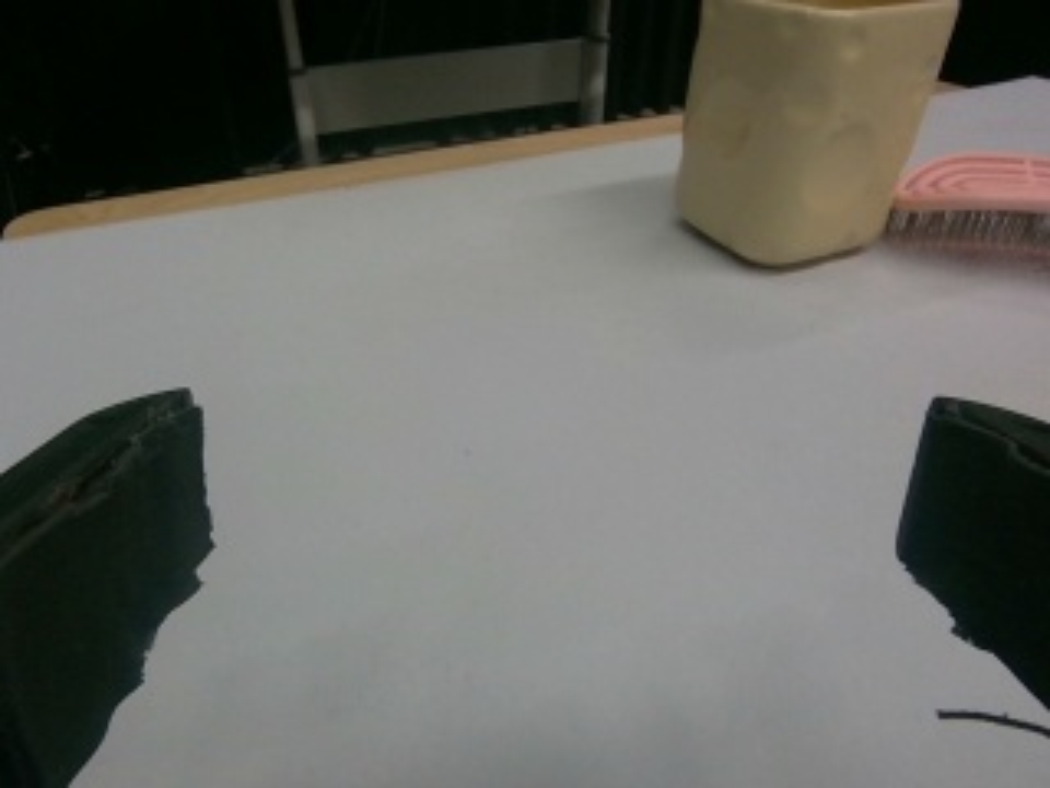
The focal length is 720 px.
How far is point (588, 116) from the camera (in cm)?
184.7
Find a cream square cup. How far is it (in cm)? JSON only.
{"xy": [815, 70], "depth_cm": 27.8}
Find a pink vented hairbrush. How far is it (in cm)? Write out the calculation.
Pixel: (986, 205)
Endpoints: (1031, 256), (1042, 158)
Apparent size = sqrt((1042 - 1031)**2 + (256 - 158)**2) = 99 px
Physical size ~ 4.8 cm
Depth = focal length * physical size / apparent size = 720 * 4.8 / 99 = 34.9 cm
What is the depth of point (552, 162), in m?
0.458
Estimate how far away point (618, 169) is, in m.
0.445
